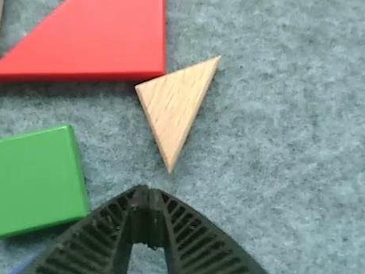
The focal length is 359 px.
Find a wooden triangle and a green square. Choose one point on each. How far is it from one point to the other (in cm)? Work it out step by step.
Wooden triangle: at (176, 103), depth ≈ 13.1 cm
Green square: at (30, 179), depth ≈ 12.8 cm
Gap in the image plane ≈ 5.9 cm
Depth gap = 13.1 - 12.8 = 0.3 cm
Total distance = √(gap in the image plane² + depth gap²) = √(5.9² + 0.3²) = 5.9 cm
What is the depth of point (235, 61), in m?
0.14
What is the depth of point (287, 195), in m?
0.14
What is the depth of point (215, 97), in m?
0.14
